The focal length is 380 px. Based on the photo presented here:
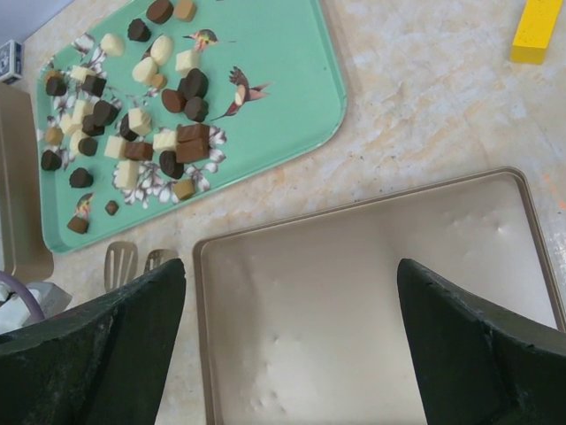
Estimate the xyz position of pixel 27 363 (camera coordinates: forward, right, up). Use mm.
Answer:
(64, -42, -25)

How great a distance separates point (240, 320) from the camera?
1.278 feet

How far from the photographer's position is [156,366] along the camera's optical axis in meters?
0.118

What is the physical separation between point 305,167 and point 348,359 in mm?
184

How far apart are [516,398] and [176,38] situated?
0.526 meters

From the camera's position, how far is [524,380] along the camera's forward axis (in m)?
0.065

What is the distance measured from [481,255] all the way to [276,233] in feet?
0.619

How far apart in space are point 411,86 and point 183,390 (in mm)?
385

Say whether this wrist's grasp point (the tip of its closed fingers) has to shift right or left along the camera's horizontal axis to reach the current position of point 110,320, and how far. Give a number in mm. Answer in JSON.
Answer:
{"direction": "left", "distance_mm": 44}

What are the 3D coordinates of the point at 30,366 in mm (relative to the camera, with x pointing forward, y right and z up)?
(64, -41, -25)

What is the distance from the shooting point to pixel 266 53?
16.69 inches

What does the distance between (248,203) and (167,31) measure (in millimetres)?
267

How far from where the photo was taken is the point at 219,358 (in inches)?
15.53

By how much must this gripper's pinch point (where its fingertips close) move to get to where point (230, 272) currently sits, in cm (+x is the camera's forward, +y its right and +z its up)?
(25.6, -5.8, -4.1)

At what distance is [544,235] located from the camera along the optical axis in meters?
0.280

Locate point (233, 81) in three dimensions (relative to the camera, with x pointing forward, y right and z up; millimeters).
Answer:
(438, -55, 149)

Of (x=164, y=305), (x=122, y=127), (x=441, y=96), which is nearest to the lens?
(x=164, y=305)

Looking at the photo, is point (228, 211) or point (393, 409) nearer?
point (393, 409)

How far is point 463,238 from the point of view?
0.306 metres

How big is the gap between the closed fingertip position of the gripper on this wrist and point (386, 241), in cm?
20.6

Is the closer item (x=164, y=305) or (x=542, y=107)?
(x=164, y=305)

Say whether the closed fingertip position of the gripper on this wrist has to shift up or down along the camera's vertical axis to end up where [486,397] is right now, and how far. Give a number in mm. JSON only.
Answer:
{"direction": "down", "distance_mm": 18}

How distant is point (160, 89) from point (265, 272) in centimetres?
27.4

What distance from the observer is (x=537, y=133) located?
293 mm

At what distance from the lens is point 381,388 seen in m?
0.317

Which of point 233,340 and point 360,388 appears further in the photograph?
point 233,340

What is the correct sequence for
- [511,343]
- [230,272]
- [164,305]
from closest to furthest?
1. [511,343]
2. [164,305]
3. [230,272]
